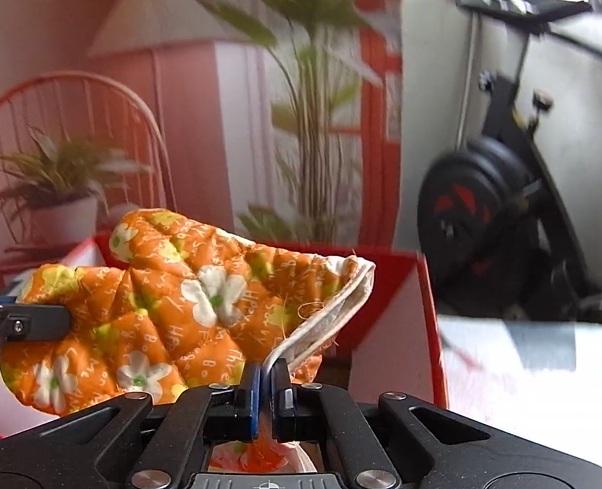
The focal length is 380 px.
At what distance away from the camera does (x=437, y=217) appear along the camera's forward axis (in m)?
1.09

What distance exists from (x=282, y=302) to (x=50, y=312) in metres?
0.12

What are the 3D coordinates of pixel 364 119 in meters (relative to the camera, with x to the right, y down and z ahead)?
(0.134, -0.261, 0.761)

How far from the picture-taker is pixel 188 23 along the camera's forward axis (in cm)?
57.0

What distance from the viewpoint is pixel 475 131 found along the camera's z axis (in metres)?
1.17

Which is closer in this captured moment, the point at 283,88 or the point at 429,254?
the point at 283,88

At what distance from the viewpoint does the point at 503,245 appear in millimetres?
875

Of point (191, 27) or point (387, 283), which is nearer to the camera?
point (387, 283)

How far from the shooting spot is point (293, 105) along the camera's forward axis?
70.3 cm

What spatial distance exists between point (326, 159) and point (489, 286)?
0.56 m

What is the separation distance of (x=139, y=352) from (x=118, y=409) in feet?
0.37

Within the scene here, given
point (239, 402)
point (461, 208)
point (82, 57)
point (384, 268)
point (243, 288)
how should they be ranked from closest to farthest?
point (239, 402) → point (243, 288) → point (384, 268) → point (82, 57) → point (461, 208)

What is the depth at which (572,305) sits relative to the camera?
0.51 m

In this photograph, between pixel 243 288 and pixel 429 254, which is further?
pixel 429 254

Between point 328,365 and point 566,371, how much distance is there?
272 mm

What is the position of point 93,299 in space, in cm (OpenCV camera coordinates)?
(-10.9, 2.8, 18.0)

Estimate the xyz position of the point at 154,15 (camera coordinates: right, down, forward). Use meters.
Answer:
(-0.240, -0.405, 0.541)

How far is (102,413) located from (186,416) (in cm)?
2.2

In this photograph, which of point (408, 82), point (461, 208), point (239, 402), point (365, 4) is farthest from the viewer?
point (408, 82)

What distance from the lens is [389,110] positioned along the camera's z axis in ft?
2.54

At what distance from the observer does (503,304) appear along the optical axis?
2.984 ft

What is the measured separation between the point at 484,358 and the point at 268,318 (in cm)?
29.2

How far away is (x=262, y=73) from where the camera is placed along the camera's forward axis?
0.66 m
